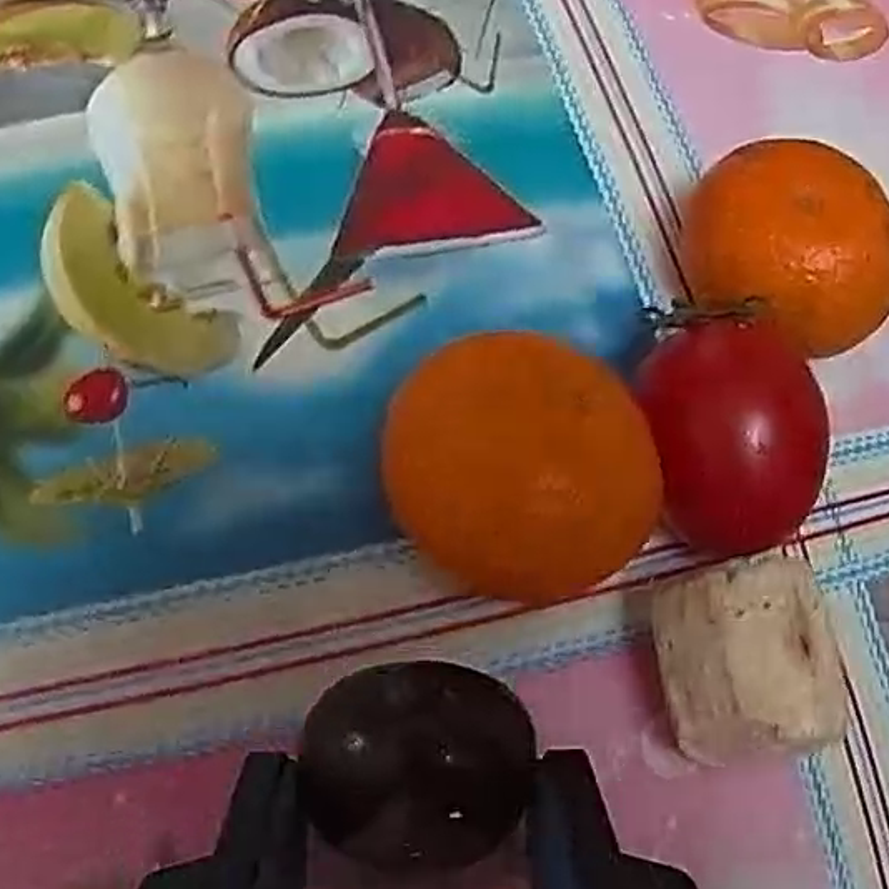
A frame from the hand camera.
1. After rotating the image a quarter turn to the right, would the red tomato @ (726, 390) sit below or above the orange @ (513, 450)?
Below.
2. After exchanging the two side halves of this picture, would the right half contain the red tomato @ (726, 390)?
No.
